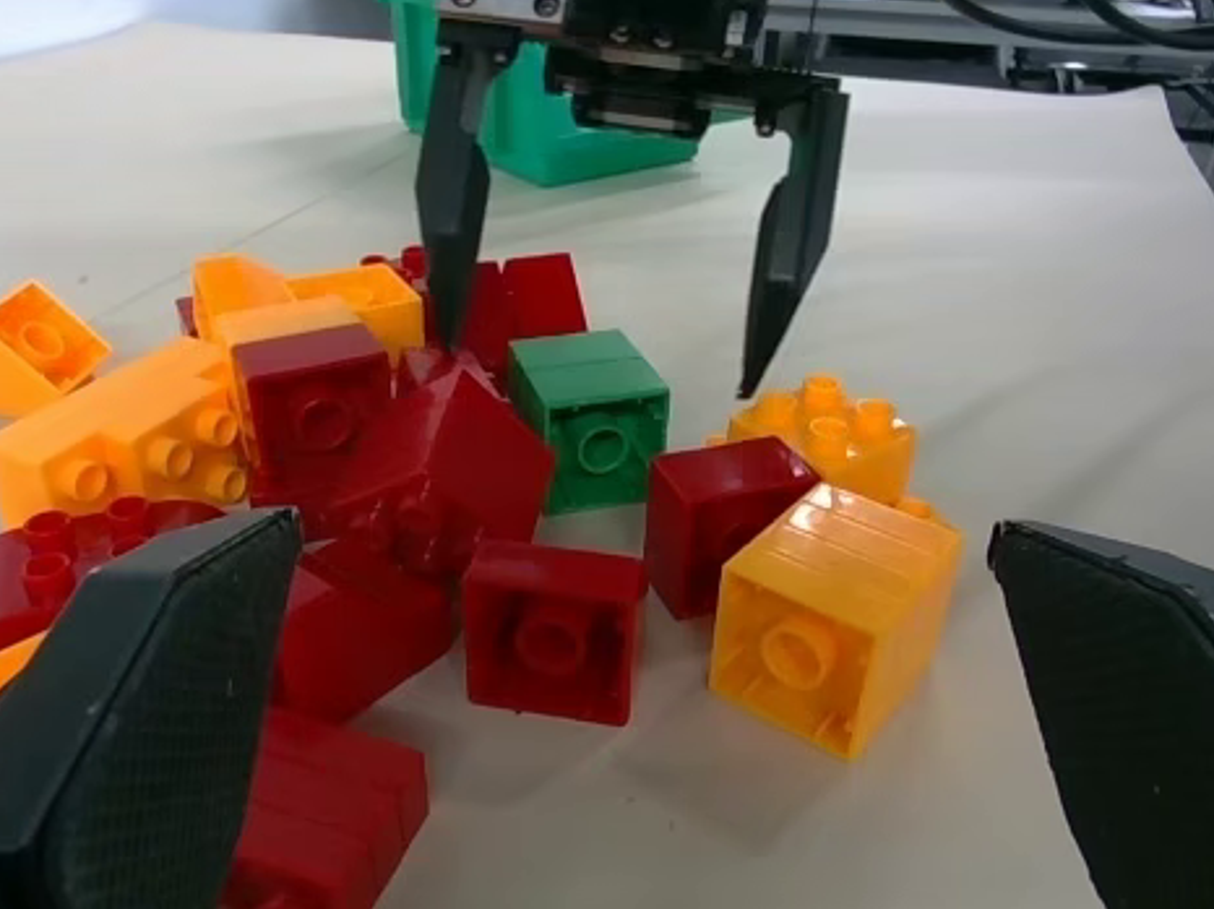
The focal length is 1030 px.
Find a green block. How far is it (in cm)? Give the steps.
Position in the image: (592, 412)
Edge pixels: (581, 334), (606, 506)
Size in the image = √((606 - 581)² + (506 - 334)²) = 174 px
Real size ≈ 4.1 cm
Depth = focal length · real size / size in the image = 1030 · 4.1 / 174 = 24.3 cm
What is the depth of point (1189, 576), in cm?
7.8
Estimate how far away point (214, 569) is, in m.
0.080
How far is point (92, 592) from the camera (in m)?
0.074
